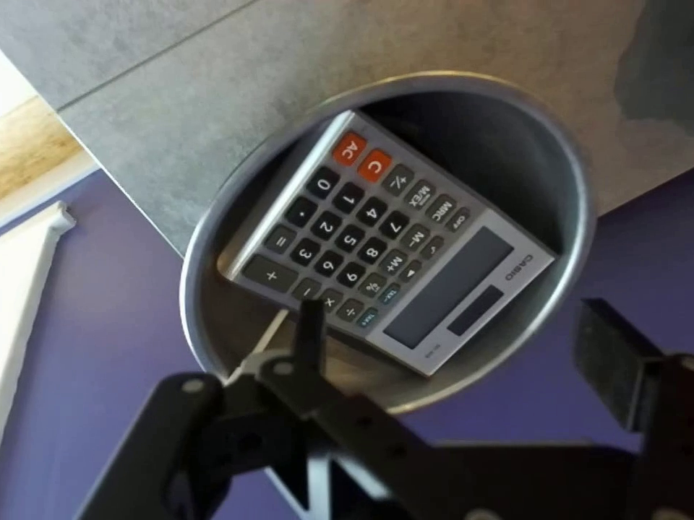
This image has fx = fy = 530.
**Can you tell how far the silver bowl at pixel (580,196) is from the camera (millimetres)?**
Around 245 millimetres.

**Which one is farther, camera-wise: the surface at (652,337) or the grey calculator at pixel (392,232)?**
The surface at (652,337).

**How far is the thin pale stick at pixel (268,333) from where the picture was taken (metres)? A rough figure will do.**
Around 0.27 metres.

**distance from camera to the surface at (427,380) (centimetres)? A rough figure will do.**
Around 31 centimetres.

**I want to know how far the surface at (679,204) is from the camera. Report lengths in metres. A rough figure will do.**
Around 0.36 metres.

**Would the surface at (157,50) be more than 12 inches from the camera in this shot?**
No.

